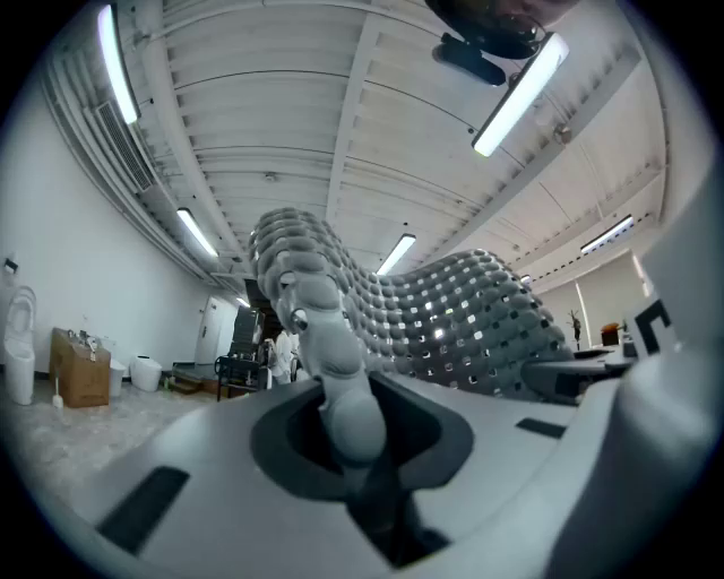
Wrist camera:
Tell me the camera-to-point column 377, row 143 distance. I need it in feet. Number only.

4.3

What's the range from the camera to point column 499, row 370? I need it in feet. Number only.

0.5

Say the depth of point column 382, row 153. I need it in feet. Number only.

4.6

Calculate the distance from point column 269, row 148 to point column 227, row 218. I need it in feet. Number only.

4.4

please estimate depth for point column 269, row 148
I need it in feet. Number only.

4.1

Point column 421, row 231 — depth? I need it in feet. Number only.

7.8

